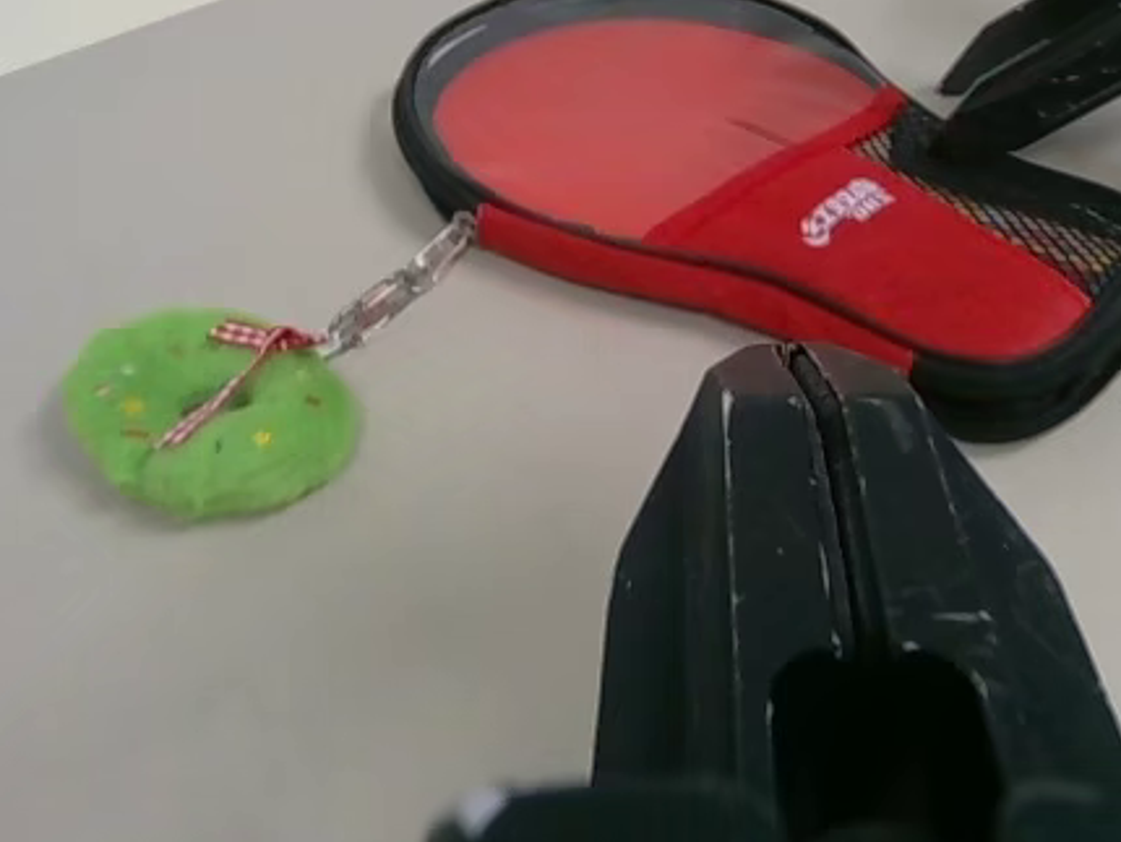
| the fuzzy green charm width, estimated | 7.0 centimeters |
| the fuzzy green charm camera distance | 25.3 centimeters |
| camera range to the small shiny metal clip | 30.7 centimeters |
